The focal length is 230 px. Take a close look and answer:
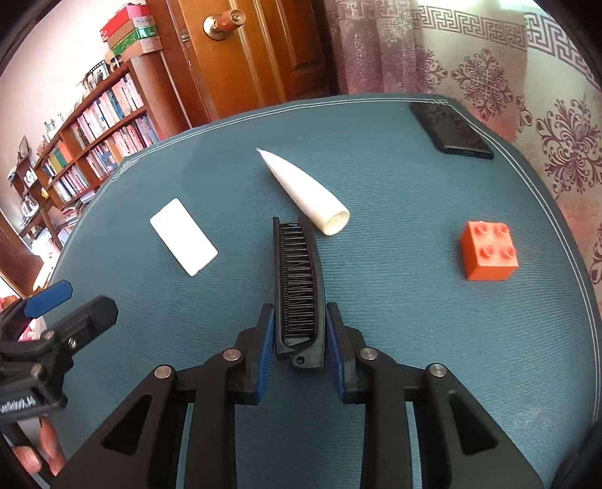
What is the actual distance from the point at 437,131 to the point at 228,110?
1.394 feet

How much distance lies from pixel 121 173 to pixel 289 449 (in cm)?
60.3

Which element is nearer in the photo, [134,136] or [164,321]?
[164,321]

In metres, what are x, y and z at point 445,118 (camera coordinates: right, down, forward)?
(0.224, -0.202, 0.255)

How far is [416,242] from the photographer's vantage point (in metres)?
0.157

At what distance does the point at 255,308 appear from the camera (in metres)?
0.155

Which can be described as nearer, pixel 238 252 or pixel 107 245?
pixel 238 252

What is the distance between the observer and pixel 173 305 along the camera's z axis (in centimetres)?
16.9

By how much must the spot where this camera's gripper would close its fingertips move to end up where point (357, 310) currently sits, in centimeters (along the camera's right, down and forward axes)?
(3.6, 0.0, 0.9)

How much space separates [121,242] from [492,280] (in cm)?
39.5

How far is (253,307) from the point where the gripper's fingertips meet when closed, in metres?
0.041

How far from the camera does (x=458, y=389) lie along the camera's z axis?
0.052 m

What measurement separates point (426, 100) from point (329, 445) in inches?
19.61

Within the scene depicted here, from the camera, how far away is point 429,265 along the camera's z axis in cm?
14.4

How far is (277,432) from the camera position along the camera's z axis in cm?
10.3

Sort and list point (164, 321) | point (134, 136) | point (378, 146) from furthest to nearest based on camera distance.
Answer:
1. point (134, 136)
2. point (378, 146)
3. point (164, 321)

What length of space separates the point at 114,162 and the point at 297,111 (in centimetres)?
129.2

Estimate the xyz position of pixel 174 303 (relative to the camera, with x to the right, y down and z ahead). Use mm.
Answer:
(-102, 43, 169)

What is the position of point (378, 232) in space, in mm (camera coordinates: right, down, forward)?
(62, -14, 169)

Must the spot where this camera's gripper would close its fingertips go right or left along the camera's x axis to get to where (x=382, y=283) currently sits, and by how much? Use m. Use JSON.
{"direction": "right", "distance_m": 0.055}

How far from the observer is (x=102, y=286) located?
0.203 meters

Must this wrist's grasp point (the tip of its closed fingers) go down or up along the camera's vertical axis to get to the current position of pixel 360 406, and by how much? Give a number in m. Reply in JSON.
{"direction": "down", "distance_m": 0.049}

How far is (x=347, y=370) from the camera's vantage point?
0.227 ft

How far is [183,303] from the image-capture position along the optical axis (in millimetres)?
168

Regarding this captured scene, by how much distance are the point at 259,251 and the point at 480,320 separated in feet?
0.562

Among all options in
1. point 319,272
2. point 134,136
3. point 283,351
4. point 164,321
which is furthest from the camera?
point 134,136
